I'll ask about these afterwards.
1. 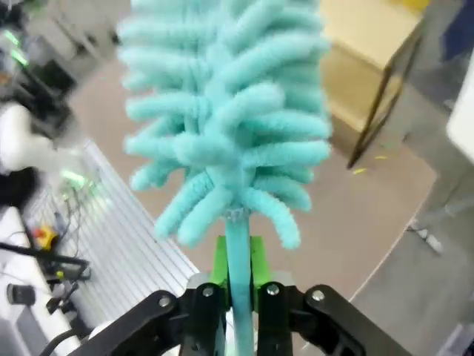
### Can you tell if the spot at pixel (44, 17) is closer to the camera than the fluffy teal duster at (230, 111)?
Nope

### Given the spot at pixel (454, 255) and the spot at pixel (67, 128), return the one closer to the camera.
The spot at pixel (454, 255)

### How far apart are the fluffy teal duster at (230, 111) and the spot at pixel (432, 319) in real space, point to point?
171.2 cm

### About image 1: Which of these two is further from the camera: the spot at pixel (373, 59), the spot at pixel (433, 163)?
The spot at pixel (433, 163)

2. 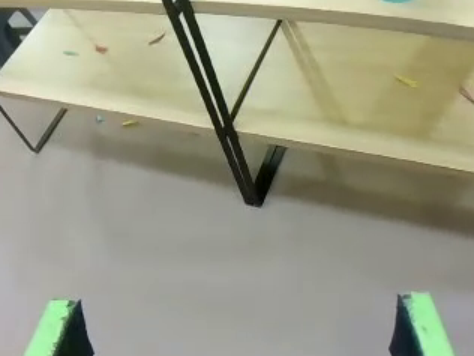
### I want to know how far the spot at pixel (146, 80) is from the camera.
67.8 cm

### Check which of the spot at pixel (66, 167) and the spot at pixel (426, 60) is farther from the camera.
The spot at pixel (66, 167)

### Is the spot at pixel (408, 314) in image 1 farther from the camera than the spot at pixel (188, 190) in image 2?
Yep

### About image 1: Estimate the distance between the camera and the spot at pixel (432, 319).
108.9 cm

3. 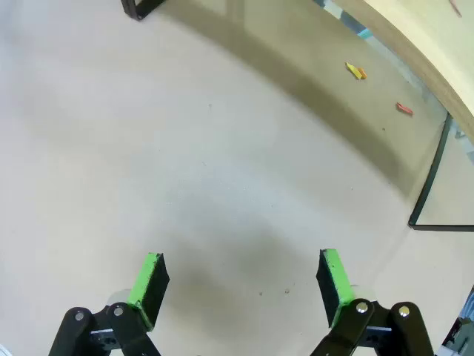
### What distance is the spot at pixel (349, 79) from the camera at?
27.2 cm

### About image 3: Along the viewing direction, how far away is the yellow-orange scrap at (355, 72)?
27.4 cm

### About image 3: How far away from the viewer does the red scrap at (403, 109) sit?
27.8 cm

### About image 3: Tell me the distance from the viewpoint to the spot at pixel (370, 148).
26.7 cm

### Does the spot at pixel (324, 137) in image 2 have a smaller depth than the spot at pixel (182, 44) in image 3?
Nope

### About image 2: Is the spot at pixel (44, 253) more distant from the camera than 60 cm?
Yep

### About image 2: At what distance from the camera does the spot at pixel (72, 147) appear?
86.5 cm

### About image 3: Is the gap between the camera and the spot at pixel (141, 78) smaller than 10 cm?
Nope

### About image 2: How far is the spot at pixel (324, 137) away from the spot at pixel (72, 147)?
47.5 cm

